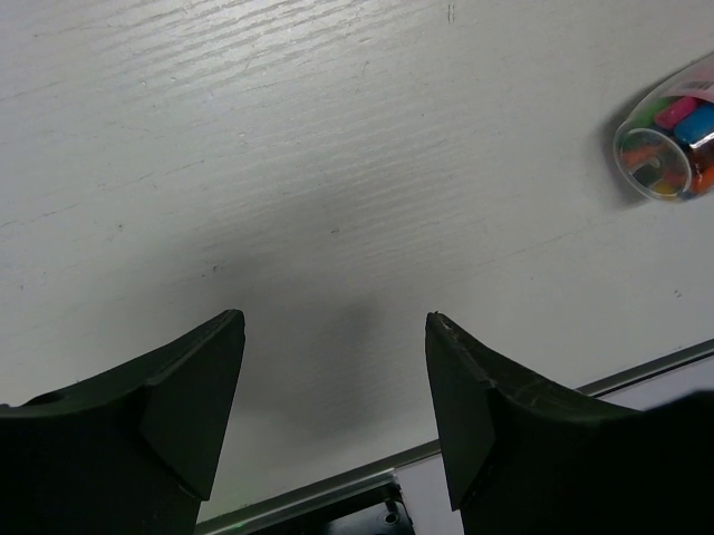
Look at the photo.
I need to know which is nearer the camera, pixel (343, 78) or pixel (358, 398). Pixel (343, 78).
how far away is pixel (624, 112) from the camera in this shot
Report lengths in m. Around 0.197 m.
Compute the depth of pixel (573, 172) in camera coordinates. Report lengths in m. Around 0.202 m.
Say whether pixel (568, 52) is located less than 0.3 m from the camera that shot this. Yes.
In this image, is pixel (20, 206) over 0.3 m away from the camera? No.
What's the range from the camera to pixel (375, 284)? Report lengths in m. Around 0.206 m.
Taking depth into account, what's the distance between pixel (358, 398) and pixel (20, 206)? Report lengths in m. Around 0.172 m.
